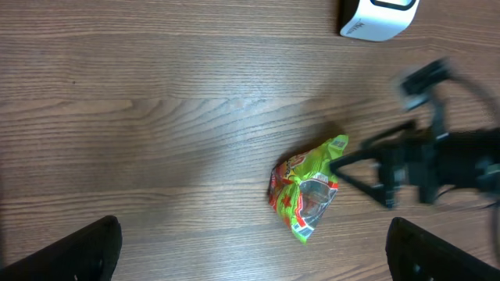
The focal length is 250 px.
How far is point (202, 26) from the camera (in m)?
0.354
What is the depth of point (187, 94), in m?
0.354
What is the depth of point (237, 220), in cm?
38.1
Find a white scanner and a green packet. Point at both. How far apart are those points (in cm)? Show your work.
White scanner: pixel (376, 19), depth ≈ 34.5 cm
Green packet: pixel (305, 183), depth ≈ 33.8 cm
Gap in the image plane ≈ 24.6 cm
Depth gap = 34.5 - 33.8 = 0.7 cm
Total distance = √(gap in the image plane² + depth gap²) = √(24.6² + 0.7²) = 24.6 cm
